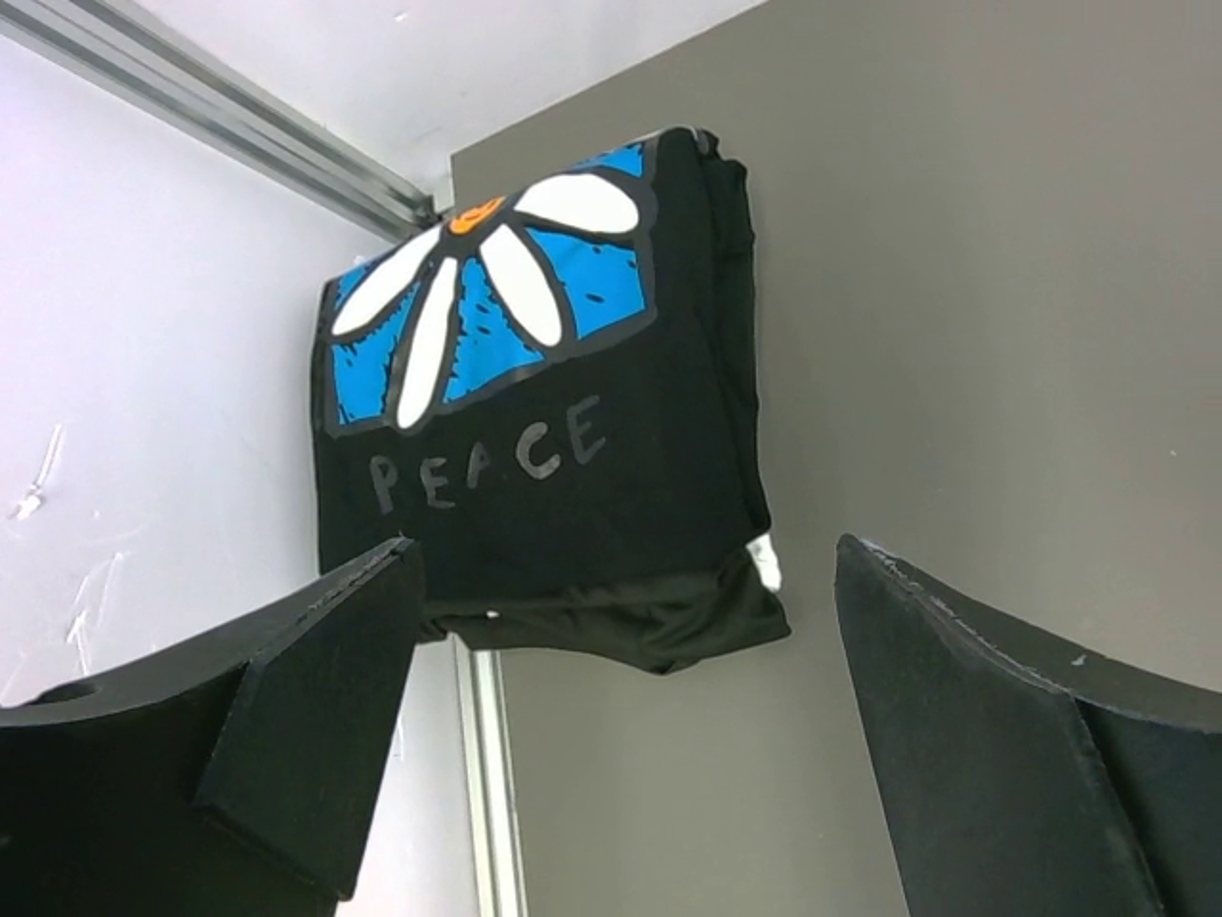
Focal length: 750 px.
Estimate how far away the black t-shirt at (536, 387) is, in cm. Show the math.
Actual span ≈ 18.6 cm
Endpoints: (499, 198), (576, 588)
Span in pixels = √((576 − 499)² + (588 − 198)²) = 398 px
Depth = focal length × actual span ÷ span in pixels = 750 × 18.6 ÷ 398 = 35.1 cm
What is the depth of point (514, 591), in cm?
35.4
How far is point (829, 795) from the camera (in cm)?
32.0
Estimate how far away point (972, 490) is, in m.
0.311
